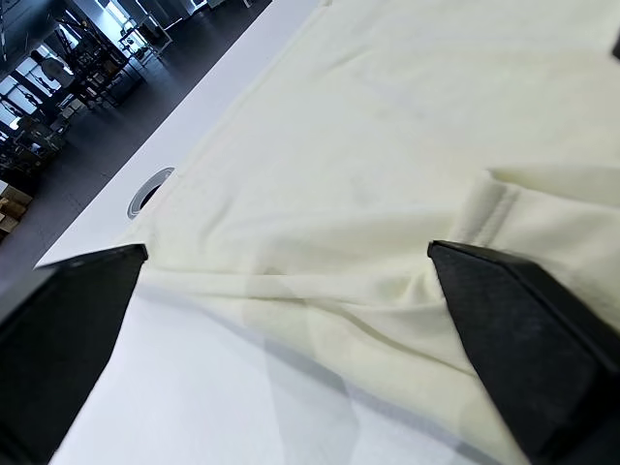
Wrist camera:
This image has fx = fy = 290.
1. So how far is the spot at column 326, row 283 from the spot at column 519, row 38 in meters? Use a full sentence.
In the real scene, the spot at column 326, row 283 and the spot at column 519, row 38 are separated by 0.150 m, point to point.
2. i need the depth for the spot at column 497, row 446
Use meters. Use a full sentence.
From where the picture was taken, the spot at column 497, row 446 is about 0.064 m away.
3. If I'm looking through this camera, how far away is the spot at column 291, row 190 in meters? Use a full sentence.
The estimated depth of the spot at column 291, row 190 from the camera is 0.176 m.
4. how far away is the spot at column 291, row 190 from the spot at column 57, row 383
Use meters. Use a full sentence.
The direct distance between the spot at column 57, row 383 and the spot at column 291, row 190 works out to 0.137 m.
